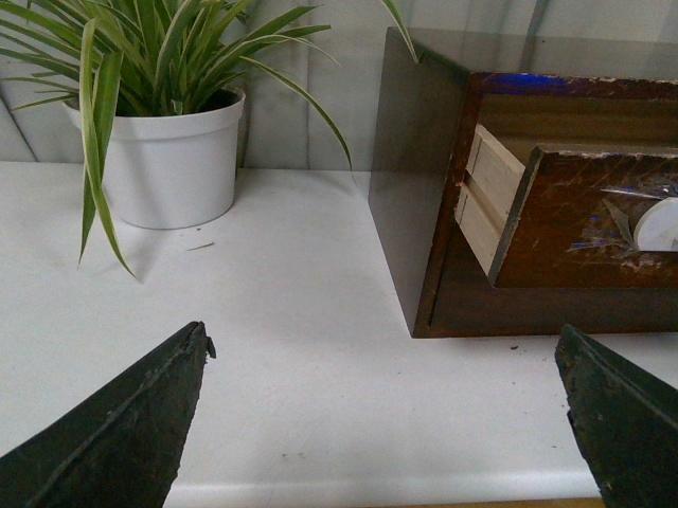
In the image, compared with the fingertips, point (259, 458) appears lower.
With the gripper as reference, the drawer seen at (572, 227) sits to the right.
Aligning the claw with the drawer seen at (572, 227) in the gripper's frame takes 4.1 inches right and 0.9 inches down.
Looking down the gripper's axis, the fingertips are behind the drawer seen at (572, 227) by 4.2 inches.
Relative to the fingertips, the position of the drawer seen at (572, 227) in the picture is higher.
